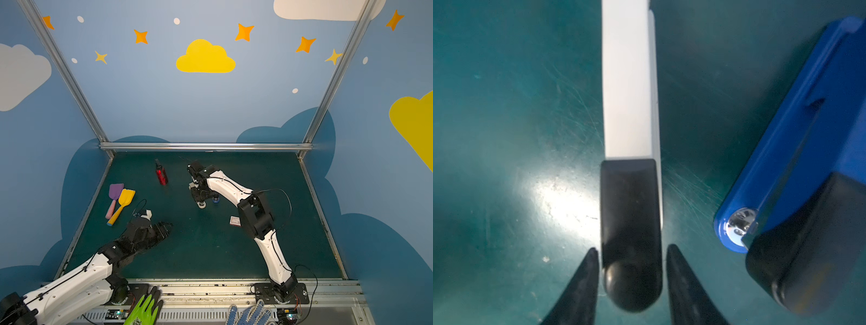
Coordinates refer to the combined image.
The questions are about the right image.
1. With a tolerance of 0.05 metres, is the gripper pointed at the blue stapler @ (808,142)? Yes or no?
no
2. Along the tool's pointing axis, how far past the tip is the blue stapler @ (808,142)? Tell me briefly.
About 0.029 metres, forward only.
